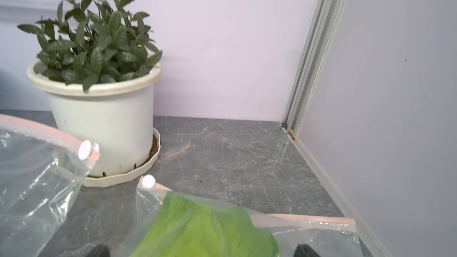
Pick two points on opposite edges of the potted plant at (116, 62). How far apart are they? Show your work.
Actual size ≈ 14.8 cm
Endpoints: (49, 103), (153, 41)
Apparent size = √((153 − 49)² + (103 − 41)²) = 121 px
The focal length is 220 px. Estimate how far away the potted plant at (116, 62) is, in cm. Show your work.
Depth = focal length × actual size / apparent size = 220 × 14.8 / 121 = 26.9 cm
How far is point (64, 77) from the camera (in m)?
0.25
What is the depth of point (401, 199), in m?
0.29
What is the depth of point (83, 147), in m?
0.18
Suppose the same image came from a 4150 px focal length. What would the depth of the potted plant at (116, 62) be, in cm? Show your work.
Depth = focal length × actual size / apparent size = 4150 × 14.8 / 121 = 507.6 cm
